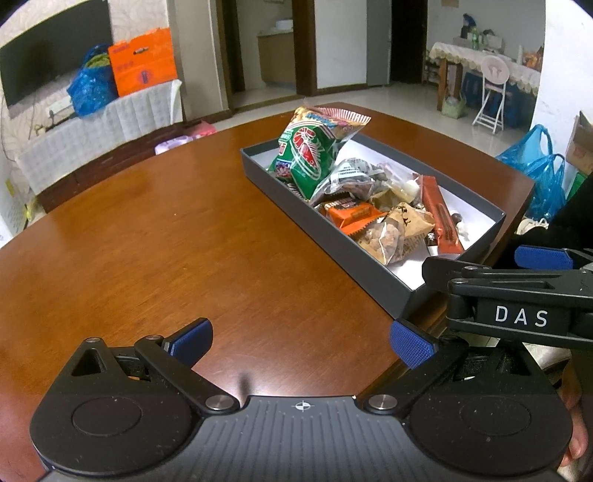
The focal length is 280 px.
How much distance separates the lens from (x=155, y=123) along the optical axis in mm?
1507

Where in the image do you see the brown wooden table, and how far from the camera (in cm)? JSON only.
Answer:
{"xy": [167, 237], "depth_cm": 28.6}

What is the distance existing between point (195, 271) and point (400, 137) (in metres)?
0.442

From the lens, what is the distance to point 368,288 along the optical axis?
221 millimetres

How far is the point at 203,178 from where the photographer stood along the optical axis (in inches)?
15.04

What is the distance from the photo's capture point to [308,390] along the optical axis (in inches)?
6.69

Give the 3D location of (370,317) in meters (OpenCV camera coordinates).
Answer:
(0.053, 0.050, 0.211)

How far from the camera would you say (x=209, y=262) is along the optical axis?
0.840ft

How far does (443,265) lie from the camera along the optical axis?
0.466 ft

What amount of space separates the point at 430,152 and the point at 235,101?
2.922 meters

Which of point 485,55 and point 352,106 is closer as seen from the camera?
point 352,106

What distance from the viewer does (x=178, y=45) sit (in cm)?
153.9

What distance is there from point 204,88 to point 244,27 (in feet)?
5.845

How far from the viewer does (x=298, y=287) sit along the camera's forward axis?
0.233 meters

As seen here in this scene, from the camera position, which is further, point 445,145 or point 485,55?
point 485,55

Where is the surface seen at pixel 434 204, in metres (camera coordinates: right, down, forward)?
(0.142, -0.053, 0.273)

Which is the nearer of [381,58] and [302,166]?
[302,166]

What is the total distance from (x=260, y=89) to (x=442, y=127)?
93.91 inches
